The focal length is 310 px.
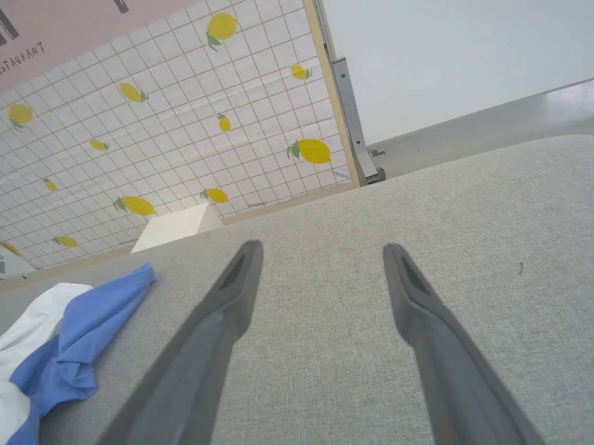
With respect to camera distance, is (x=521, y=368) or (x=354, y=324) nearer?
(x=521, y=368)

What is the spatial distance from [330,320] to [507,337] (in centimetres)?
12.6

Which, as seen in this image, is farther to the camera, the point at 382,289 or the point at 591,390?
the point at 382,289

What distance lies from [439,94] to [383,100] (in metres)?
0.169

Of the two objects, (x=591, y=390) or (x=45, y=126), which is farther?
(x=45, y=126)

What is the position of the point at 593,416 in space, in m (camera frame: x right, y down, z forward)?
(0.163, 0.107, 0.152)

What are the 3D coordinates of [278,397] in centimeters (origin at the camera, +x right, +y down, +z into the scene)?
(-1.3, 12.5, 21.8)

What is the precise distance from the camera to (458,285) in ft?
0.769

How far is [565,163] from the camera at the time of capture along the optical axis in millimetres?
305

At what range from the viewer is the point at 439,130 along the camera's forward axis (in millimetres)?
964

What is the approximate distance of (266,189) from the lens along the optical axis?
2.979ft

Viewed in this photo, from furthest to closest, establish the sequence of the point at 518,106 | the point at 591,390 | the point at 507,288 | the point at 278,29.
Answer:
the point at 518,106 → the point at 278,29 → the point at 507,288 → the point at 591,390

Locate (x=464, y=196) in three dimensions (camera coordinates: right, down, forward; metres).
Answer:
(0.178, -0.027, 0.312)

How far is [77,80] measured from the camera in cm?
72.6

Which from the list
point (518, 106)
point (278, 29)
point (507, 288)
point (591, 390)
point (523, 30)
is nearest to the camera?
point (591, 390)

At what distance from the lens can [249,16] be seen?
63.7 centimetres

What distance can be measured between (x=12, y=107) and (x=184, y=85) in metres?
0.450

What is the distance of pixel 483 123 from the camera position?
940 millimetres

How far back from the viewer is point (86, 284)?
16.40 inches

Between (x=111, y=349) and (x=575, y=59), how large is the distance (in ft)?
4.180

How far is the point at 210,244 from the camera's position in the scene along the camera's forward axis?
0.402 meters

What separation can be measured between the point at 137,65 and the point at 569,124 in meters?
1.267

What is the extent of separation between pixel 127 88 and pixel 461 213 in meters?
0.783
